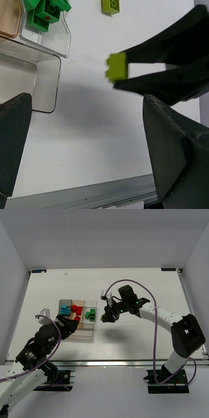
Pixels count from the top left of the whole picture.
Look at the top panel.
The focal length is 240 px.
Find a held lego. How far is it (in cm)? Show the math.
Location: (117, 68)
Edge pixels: (108, 69), (128, 65)
Size in pixels = √((128 - 108)² + (69 - 65)²) = 20 px
Real size ≈ 2.4 cm
Depth = focal length × real size / size in pixels = 240 × 2.4 / 20 = 28.8 cm
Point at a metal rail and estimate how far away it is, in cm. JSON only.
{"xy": [88, 194], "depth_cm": 40.8}
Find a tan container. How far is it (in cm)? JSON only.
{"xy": [8, 3], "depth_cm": 33.3}
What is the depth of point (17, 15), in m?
0.29
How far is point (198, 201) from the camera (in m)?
0.07
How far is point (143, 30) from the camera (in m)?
0.59
